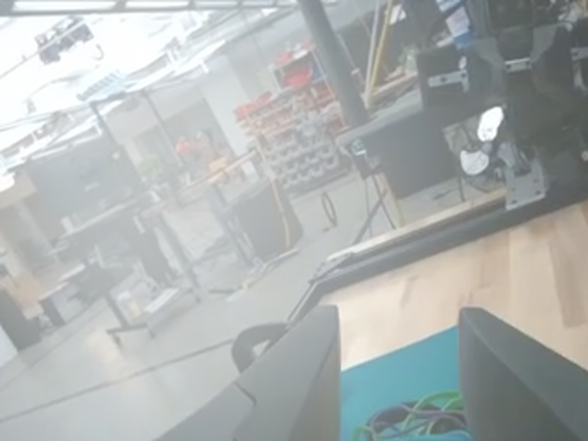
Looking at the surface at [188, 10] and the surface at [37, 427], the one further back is the surface at [188, 10].
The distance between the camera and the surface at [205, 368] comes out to 2.78 m.
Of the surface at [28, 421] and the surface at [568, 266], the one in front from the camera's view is the surface at [568, 266].
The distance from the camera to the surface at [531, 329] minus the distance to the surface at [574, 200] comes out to -0.13 m.
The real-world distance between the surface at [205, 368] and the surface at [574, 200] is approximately 2.45 m.
